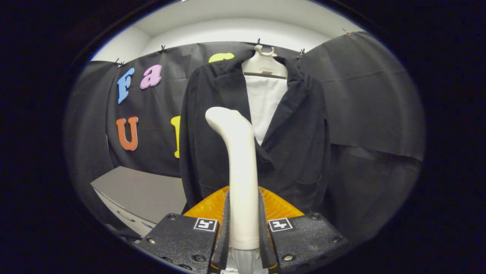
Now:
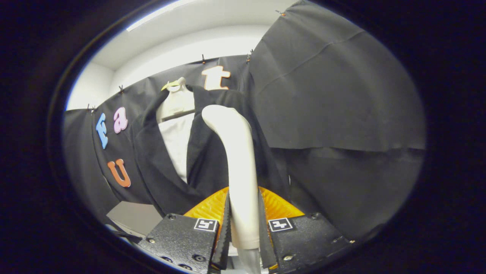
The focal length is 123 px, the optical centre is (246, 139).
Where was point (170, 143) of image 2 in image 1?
[254, 97]
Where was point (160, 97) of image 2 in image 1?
[246, 54]
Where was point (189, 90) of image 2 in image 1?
[277, 60]
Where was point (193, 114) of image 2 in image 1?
[285, 80]
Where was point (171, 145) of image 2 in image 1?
[254, 100]
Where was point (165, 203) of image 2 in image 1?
[214, 170]
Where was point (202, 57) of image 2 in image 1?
[258, 41]
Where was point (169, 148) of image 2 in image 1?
[251, 102]
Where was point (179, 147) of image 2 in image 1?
[264, 104]
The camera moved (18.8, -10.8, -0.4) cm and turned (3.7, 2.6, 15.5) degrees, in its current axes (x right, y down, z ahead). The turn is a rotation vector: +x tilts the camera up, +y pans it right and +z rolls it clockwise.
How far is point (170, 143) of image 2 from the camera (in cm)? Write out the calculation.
Same point in image 1: (254, 97)
Lens distortion: too large to triangulate
Estimated depth ≈ 29.0 cm
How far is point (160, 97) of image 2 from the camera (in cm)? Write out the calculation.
Same point in image 1: (246, 54)
Lens distortion: too large to triangulate
Estimated depth ≈ 29.7 cm
